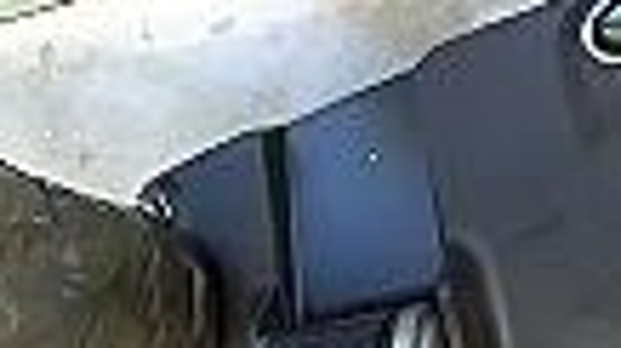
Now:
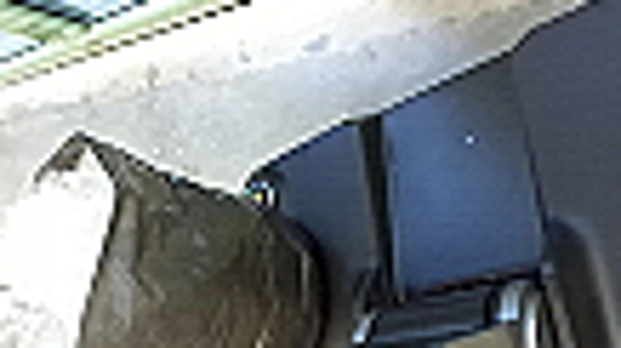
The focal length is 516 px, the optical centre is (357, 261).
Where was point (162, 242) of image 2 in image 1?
[24, 257]
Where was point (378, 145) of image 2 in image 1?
[281, 160]
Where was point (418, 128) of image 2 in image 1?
[322, 143]
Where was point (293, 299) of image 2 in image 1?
[183, 322]
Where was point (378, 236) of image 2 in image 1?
[280, 255]
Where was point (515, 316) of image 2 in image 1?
[409, 344]
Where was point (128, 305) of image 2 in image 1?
out of view
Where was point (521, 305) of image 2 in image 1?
[417, 331]
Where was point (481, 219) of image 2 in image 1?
[384, 239]
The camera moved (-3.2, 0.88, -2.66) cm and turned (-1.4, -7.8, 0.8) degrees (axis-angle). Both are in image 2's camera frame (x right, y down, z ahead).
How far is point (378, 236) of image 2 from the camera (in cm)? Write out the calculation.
Match in image 1: (280, 255)
Lens distortion: small
Corrected for the turn = (280, 255) rotated by (1.4, 7.8, -0.8) degrees = (351, 243)
Disparity in x = 351 - 378 = -27 px
Pixels from centre = 351 - 357 = -6 px
Depth = (focal length * move right - pixels from centre * move ahead) / disparity = (516 * (-3.2) - (-6) * (-2.66)) / (-27) = (-1651.2 - 15.96) / (-27) = -1667.16 / (-27) = 61.7 cm
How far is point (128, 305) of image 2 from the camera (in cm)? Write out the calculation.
Match in image 1: out of view, so can't triangulate
Depth by eye ≈ 43.4 cm
